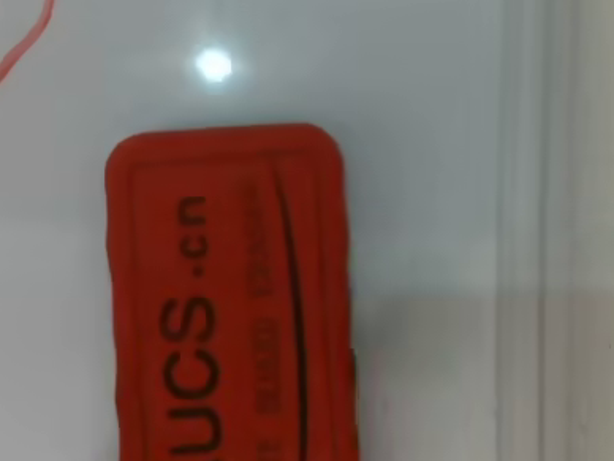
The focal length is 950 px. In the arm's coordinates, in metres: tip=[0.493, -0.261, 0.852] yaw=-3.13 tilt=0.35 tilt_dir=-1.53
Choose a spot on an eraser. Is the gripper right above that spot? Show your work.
Eraser: at (227, 217)
Going straight down, the gripper lands at: (278, 287)
Offset right in the image ≈ -0.013 m
Offset up in the image ≈ 0.017 m
Image right, in the arm's axes = (cos(yaw), sin(yaw)) = (cos(-3.13), sin(-3.13)) = (-1.000, -0.012)
Image up, in the arm's axes = (-sin(yaw), cos(yaw)) = (0.012, -1.000)
Move = offset right * image right + offset up * image up = -0.013 * (-1.000, -0.012) + 0.017 * (0.012, -1.000) = (0.013, -0.017) m
New position = tip + move = (0.493, -0.261) + (0.013, -0.017) = (0.506, -0.278) m
Length of the move = sqrt(0.013^2 + (-0.017)^2) = 0.021 m
Lined up (within 0.02 m)? 0.021 >= 0.02, so no
